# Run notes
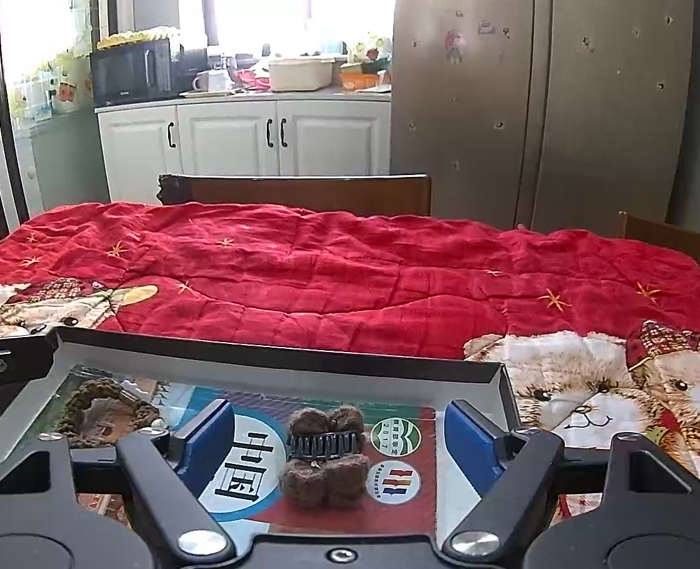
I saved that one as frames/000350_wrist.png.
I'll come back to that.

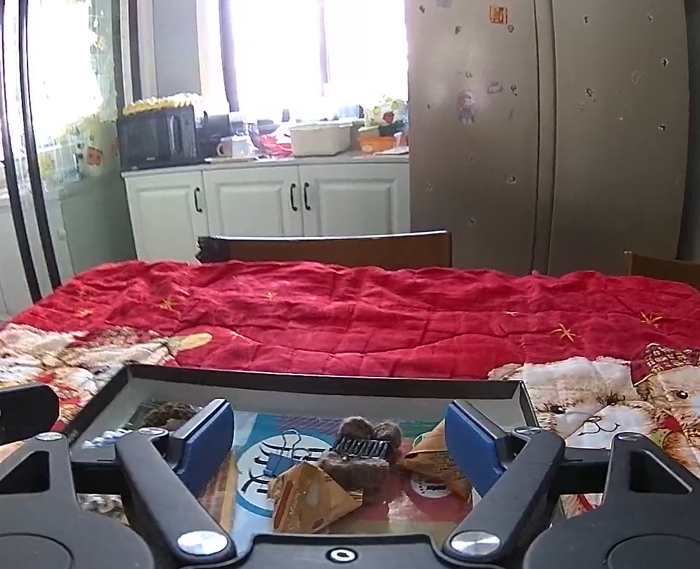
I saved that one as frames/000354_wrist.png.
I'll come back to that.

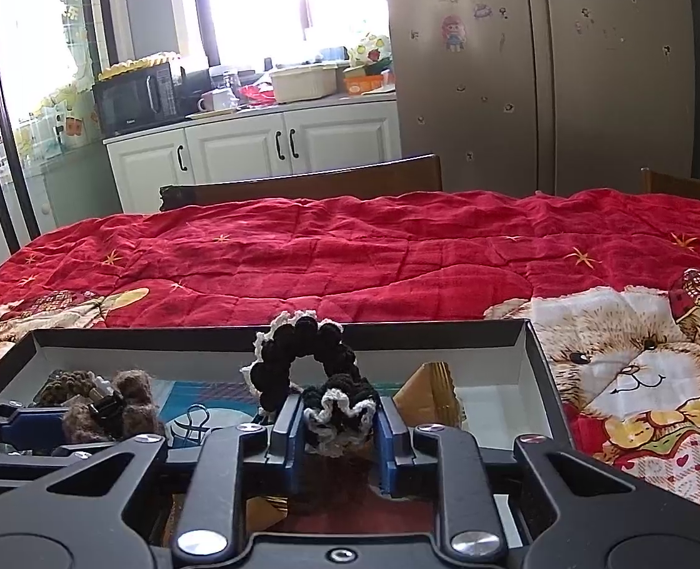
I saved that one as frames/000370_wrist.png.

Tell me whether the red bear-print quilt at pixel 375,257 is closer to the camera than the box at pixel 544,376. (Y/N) N
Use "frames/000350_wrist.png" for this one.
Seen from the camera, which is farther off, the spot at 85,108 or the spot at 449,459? the spot at 85,108
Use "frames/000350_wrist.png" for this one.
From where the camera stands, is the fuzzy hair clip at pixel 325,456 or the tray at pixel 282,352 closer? the fuzzy hair clip
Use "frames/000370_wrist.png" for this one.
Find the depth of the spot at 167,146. roughly 1.83 meters
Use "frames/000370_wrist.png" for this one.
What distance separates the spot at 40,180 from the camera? roughly 1.68 meters
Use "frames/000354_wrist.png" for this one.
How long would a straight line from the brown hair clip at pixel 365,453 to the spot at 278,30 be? roughly 2.32 meters
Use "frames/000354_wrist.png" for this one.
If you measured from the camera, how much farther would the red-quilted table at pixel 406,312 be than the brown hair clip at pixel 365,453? roughly 0.24 meters
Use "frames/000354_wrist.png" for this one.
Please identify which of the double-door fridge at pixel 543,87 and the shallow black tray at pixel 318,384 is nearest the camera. the shallow black tray
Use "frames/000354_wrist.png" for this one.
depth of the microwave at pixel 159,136 roughly 1.94 meters
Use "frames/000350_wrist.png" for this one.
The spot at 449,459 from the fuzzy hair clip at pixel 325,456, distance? roughly 0.08 meters
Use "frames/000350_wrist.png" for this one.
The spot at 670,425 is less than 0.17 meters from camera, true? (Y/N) N
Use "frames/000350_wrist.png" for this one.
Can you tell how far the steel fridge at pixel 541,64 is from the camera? roughly 1.13 meters
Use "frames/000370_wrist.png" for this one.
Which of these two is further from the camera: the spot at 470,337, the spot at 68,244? the spot at 68,244
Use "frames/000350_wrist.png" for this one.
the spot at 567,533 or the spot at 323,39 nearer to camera the spot at 567,533
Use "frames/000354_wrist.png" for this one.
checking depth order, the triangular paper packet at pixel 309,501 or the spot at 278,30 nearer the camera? the triangular paper packet at pixel 309,501
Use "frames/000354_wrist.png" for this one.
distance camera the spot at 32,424 roughly 0.13 meters
